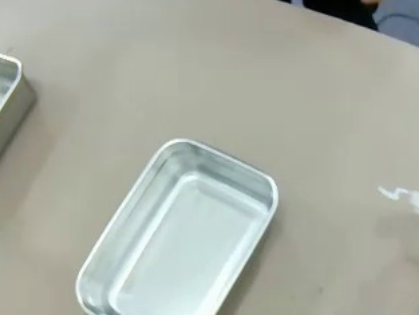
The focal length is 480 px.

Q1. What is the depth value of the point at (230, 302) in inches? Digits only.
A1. 17.2

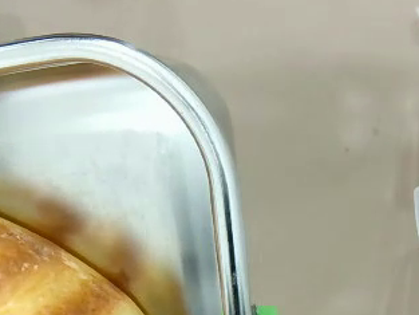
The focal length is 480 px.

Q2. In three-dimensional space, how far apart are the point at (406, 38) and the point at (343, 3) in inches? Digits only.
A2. 2.2

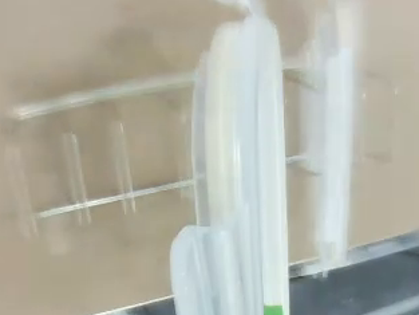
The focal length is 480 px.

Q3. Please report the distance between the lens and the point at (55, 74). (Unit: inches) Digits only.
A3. 15.2

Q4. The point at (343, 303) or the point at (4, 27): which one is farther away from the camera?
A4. point at (343, 303)

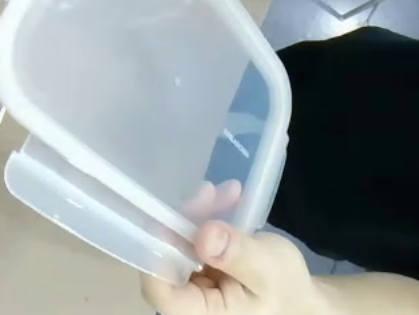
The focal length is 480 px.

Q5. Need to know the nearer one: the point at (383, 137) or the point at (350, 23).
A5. point at (383, 137)

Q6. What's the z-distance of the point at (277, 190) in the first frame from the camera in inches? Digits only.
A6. 18.7

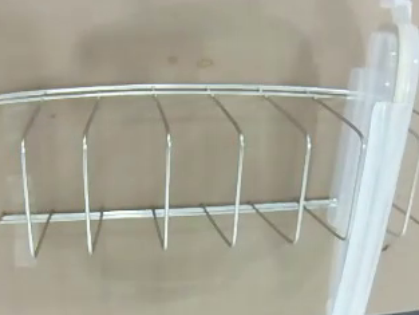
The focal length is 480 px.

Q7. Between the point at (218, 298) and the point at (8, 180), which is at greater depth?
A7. point at (218, 298)

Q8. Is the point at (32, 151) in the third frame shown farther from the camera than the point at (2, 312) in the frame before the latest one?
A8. no

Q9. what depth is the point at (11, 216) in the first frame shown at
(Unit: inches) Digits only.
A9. 20.8

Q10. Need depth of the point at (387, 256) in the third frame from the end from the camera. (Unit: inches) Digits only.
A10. 67.8

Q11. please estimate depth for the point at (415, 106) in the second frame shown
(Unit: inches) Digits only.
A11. 13.9

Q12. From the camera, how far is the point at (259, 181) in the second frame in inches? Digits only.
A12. 15.5

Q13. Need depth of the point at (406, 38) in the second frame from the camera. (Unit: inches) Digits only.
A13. 13.8

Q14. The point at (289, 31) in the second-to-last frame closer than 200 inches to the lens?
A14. yes

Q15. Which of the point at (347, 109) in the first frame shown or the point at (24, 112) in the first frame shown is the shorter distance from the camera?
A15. point at (347, 109) in the first frame shown

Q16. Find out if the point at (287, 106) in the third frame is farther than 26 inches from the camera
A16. no

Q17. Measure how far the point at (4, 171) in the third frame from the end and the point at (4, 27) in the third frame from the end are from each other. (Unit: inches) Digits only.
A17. 4.7

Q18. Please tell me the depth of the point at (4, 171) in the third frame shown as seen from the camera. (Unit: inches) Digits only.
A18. 15.4

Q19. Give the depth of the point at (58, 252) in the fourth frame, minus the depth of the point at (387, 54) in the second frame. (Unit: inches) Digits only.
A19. 5.4

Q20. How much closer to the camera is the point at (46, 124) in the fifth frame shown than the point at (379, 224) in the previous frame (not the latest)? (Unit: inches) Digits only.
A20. 7.8

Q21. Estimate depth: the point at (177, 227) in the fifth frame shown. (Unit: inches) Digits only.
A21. 14.5

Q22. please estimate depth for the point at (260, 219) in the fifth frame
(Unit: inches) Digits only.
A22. 14.9

